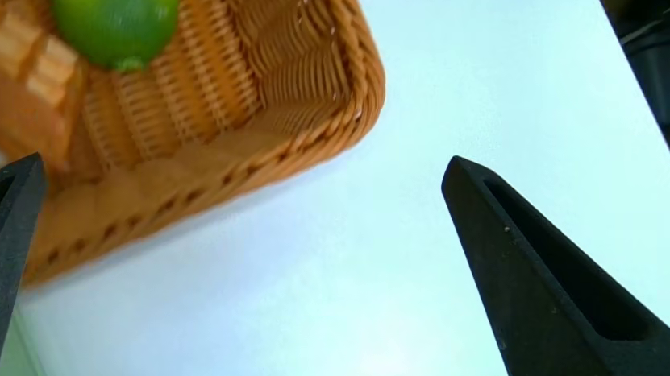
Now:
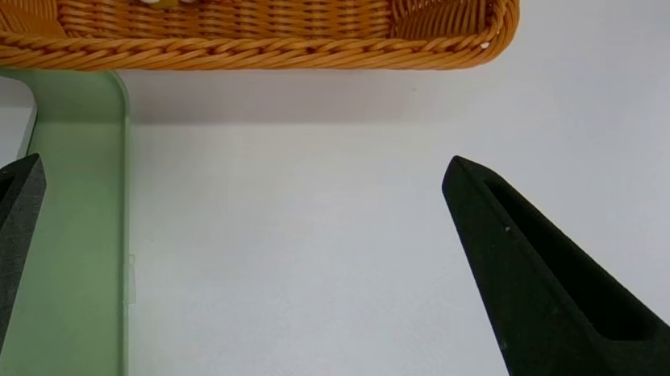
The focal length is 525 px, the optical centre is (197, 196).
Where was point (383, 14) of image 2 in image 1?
[245, 77]
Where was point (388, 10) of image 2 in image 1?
[248, 69]
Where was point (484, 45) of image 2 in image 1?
[357, 115]
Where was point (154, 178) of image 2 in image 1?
[71, 351]
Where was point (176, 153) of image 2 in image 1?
[83, 314]
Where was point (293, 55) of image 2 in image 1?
[147, 223]
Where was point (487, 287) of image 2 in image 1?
on the gripper
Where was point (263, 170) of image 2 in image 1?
[182, 294]
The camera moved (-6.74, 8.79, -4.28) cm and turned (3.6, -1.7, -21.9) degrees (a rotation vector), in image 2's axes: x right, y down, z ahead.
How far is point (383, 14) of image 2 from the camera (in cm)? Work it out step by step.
In image 1: (245, 77)
Lens distortion: small
Corrected for the turn = (245, 77) rotated by (-3.6, 1.7, 21.9) degrees = (294, 139)
Parallax in y = 139 − 14 = 125 px
Pixels from centre = 139 − 196 = -57 px
Depth = (focal length × move down − pixels from centre × move ahead) / parallax = (525 × 8.79 − (-57) × (-4.28)) / 125 = (4614.75 − 243.96) / 125 = 4370.79 / 125 = 35.0 cm
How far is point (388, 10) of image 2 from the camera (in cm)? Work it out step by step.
In image 1: (248, 69)
Lens distortion: small
Corrected for the turn = (248, 69) rotated by (-3.6, 1.7, 21.9) degrees = (300, 133)
Parallax in y = 133 − 10 = 123 px
Pixels from centre = 133 − 196 = -63 px
Depth = (focal length × move down − pixels from centre × move ahead) / parallax = (525 × 8.79 − (-63) × (-4.28)) / 123 = (4614.75 − 269.64) / 123 = 4345.11 / 123 = 35.3 cm
